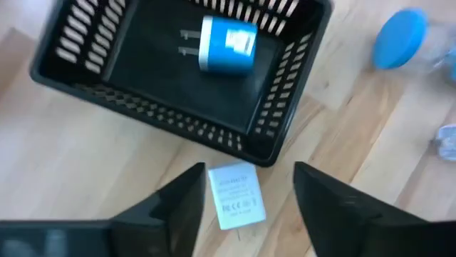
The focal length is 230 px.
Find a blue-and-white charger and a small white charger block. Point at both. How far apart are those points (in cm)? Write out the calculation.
Blue-and-white charger: pixel (226, 44), depth ~ 15.6 cm
Small white charger block: pixel (236, 196), depth ~ 17.1 cm
Difference in the image plane ~ 10.7 cm
Depth difference = 17.1 - 15.6 = 1.5 cm
Straight-line distance = sqrt(difference in the image plane**2 + depth difference**2) = sqrt(10.7**2 + 1.5**2) = 10.8 cm
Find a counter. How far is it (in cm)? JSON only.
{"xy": [58, 157], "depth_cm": 18.7}
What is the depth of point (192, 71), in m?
0.19
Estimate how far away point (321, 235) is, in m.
0.08
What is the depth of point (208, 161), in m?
0.19
